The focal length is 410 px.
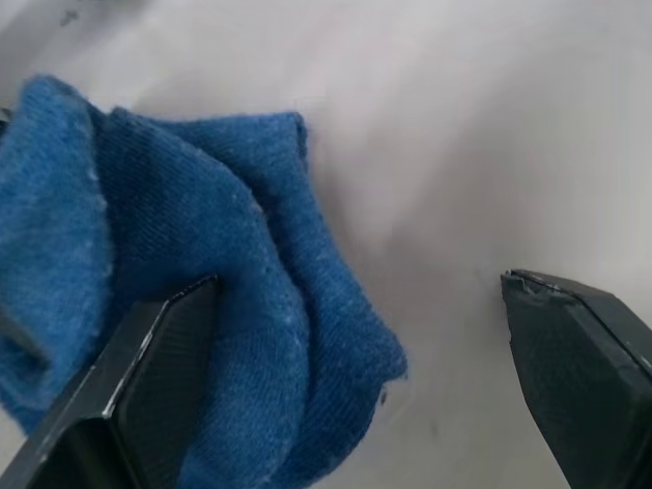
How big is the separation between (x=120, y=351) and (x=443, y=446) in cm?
6.9

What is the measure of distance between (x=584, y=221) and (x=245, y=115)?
0.295ft

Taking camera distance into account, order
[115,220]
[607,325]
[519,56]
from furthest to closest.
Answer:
[519,56]
[115,220]
[607,325]

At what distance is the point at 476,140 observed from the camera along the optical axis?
0.366 ft

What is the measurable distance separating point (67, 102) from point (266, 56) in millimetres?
72

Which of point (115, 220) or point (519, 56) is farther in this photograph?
point (519, 56)

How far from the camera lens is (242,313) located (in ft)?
0.305

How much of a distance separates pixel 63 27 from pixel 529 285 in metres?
0.195

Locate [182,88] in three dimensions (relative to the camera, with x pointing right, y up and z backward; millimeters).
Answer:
(-49, 54, -140)

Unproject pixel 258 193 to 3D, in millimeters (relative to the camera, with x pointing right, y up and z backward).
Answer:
(-17, 13, -102)

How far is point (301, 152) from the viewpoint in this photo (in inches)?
4.10

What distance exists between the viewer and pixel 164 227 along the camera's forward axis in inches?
3.72

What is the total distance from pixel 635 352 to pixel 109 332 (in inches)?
3.56

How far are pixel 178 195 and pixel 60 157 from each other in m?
0.024

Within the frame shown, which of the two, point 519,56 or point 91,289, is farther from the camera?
point 519,56

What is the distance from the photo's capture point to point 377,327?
9.4 centimetres

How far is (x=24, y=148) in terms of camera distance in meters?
0.082

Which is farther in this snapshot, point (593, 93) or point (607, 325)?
point (593, 93)

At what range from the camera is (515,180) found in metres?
0.107

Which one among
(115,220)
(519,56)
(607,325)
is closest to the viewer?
(607,325)

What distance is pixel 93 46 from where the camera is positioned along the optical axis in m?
0.156

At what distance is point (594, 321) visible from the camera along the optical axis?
69 mm

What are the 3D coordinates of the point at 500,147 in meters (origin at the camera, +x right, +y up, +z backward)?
(0.047, 0.026, -0.110)
